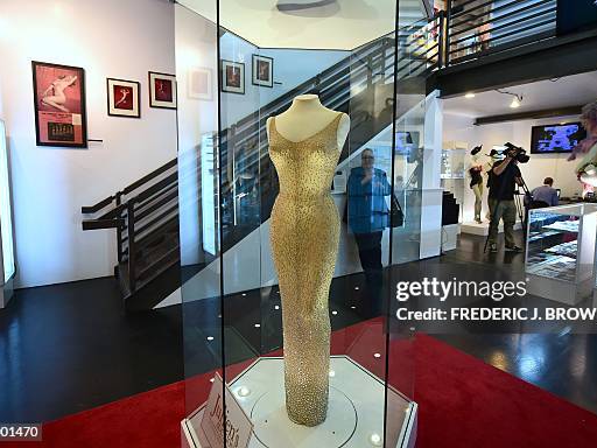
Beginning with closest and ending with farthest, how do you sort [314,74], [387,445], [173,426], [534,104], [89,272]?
[387,445] < [173,426] < [314,74] < [89,272] < [534,104]

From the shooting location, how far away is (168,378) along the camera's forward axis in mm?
2301

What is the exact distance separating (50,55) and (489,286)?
17.0 ft

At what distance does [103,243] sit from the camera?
4.49 meters

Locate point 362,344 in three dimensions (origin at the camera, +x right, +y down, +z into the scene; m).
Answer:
(0.41, 0.77, 2.40)

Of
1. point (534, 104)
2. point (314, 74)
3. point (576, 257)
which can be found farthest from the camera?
point (534, 104)

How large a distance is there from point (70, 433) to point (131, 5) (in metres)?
4.32

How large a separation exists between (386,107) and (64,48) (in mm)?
3552

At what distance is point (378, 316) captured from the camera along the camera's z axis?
3014 millimetres

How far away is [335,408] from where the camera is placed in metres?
1.62

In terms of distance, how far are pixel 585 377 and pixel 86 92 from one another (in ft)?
16.5

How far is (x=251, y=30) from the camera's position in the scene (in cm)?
232

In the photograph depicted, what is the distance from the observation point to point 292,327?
1475 mm

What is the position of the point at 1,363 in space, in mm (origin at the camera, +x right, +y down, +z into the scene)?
(-1862, 877, 2485)

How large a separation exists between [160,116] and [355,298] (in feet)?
10.6

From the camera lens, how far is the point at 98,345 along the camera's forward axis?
9.01 ft

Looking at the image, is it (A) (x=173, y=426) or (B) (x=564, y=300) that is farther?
(B) (x=564, y=300)

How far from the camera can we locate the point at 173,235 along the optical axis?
392 centimetres

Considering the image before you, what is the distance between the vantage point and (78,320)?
3237 millimetres

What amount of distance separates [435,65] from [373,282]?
3688mm

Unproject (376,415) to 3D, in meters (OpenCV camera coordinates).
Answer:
(0.32, 0.79, 1.55)

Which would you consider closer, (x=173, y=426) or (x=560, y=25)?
(x=173, y=426)

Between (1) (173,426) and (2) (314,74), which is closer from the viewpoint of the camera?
(1) (173,426)
